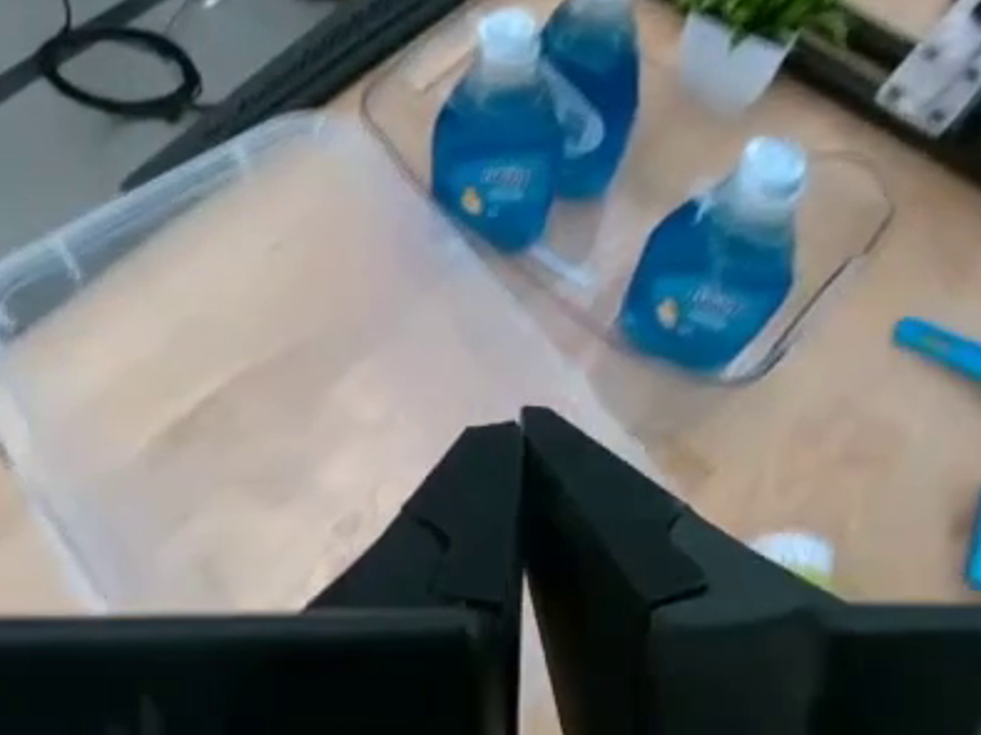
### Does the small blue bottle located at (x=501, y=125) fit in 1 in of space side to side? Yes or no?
No.

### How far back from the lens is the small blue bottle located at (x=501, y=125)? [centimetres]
About 41.5 cm.

